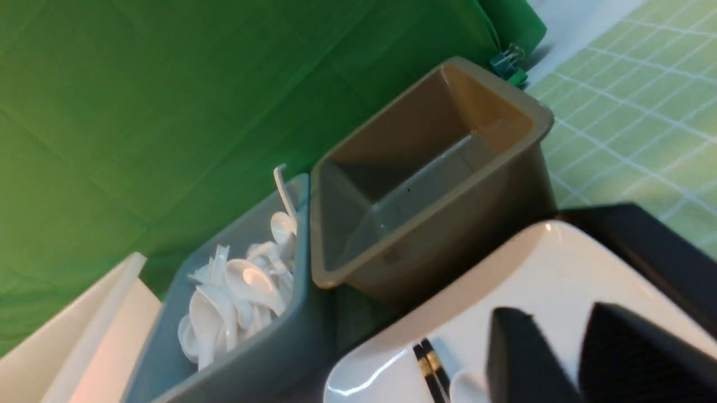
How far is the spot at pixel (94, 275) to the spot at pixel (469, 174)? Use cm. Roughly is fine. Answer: 52 centimetres
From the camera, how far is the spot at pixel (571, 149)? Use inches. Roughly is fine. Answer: 19 inches
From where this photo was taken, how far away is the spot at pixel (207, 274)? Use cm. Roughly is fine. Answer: 63 centimetres
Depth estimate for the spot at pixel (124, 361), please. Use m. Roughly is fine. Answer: 0.55 metres
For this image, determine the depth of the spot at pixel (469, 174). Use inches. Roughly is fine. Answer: 23 inches
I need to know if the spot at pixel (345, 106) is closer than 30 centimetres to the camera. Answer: No
